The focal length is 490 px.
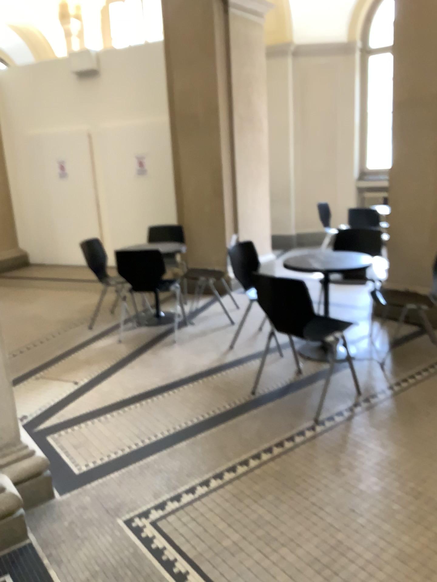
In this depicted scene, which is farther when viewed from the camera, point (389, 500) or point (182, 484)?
point (182, 484)

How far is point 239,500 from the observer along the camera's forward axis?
2.17 metres

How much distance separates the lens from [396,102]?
416cm

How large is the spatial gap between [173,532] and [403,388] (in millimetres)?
1798

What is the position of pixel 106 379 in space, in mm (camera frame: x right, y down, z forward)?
(-802, 646, 3514)

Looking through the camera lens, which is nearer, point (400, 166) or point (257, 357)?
point (257, 357)

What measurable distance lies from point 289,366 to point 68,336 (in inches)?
83.5

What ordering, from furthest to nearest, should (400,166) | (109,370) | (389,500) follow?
(400,166)
(109,370)
(389,500)

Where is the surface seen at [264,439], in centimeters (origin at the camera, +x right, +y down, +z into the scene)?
(24, 80, 263)

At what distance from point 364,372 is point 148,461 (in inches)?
64.8

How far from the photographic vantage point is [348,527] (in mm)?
1977

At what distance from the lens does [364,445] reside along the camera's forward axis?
2.53m

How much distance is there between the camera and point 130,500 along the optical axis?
2.22 metres

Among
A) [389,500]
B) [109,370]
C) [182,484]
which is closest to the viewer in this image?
[389,500]

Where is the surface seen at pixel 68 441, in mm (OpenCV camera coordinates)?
(-837, 842, 2729)

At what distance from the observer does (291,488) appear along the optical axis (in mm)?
2229

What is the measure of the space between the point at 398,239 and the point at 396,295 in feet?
4.02

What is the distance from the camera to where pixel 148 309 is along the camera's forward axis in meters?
4.88

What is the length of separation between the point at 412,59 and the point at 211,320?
2814mm

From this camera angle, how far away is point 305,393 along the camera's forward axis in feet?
10.3

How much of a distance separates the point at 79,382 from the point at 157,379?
55cm

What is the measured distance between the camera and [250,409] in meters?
2.96

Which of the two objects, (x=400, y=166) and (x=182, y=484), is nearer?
(x=182, y=484)
